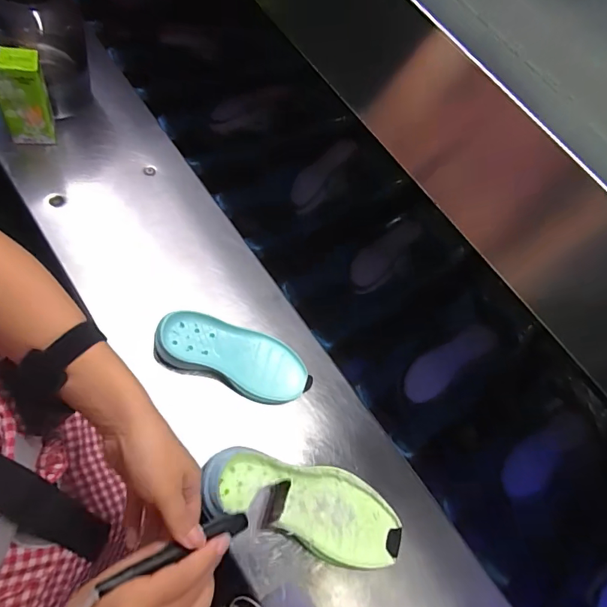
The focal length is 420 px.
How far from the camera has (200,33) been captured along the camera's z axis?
0.82m

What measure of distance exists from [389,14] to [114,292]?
0.49 meters

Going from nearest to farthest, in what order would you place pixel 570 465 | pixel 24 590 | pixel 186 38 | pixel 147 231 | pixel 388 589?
pixel 24 590, pixel 388 589, pixel 147 231, pixel 570 465, pixel 186 38

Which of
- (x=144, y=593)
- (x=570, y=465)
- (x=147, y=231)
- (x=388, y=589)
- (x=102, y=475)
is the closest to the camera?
(x=144, y=593)

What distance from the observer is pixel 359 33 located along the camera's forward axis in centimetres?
48.6

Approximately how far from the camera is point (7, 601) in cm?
36.2

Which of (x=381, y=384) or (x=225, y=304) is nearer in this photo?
(x=225, y=304)

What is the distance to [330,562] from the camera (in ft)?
1.63

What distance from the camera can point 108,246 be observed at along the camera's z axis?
0.58m

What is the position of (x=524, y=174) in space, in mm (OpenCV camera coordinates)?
(305, -181, 570)

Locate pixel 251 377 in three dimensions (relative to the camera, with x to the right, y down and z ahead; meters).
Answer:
(-0.067, 0.092, 0.540)

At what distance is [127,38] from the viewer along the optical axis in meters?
0.78

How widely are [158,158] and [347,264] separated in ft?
1.17

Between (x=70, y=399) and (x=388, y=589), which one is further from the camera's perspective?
(x=388, y=589)

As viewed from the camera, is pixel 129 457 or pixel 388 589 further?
pixel 388 589

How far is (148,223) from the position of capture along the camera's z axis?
0.59 meters

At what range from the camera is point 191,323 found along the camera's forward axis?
53.4 cm

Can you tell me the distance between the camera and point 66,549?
39.9 centimetres

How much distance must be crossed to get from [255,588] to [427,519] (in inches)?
9.11

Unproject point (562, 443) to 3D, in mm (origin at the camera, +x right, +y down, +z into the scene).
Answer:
(404, 213, 684)

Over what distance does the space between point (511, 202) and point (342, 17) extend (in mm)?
350

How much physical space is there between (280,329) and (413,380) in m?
0.24

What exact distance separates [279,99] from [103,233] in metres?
0.43
